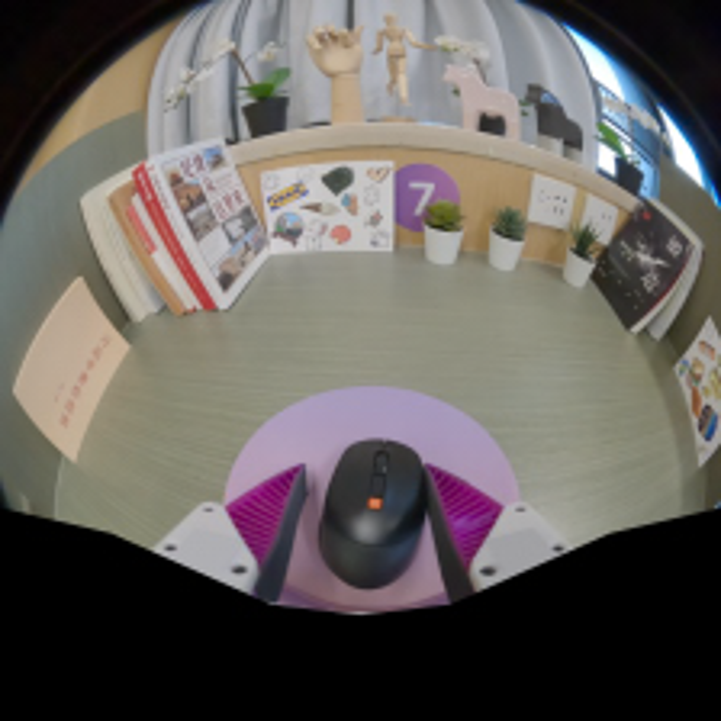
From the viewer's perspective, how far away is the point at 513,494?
0.582 ft

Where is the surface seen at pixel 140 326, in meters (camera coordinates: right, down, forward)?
(-0.366, -0.054, 0.355)

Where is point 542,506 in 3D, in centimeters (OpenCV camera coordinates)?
(14.7, 12.0, 16.8)

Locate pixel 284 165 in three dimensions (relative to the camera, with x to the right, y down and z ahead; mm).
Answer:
(-119, -303, 352)

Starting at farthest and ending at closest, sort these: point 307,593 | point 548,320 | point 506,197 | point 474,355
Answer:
point 506,197 → point 548,320 → point 474,355 → point 307,593

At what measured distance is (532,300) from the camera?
340 mm

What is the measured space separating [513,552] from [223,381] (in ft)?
0.948

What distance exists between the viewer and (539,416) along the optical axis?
22.5 centimetres

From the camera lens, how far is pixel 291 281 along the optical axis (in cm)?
38.9

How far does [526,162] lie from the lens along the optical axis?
29.1cm

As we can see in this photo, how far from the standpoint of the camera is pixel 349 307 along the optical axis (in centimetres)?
33.9

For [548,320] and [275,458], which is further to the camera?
[548,320]

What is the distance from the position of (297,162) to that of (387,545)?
18.63 inches

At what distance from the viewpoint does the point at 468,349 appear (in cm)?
28.6

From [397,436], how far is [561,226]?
0.451 metres

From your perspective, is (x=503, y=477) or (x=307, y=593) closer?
(x=307, y=593)

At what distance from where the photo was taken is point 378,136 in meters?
0.310

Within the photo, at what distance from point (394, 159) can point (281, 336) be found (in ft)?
0.995

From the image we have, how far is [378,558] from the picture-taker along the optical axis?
124 mm

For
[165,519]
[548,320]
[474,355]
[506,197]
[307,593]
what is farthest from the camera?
[506,197]

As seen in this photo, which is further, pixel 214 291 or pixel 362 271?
pixel 362 271

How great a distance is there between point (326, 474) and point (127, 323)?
1.480ft

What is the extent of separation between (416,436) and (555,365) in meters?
0.188
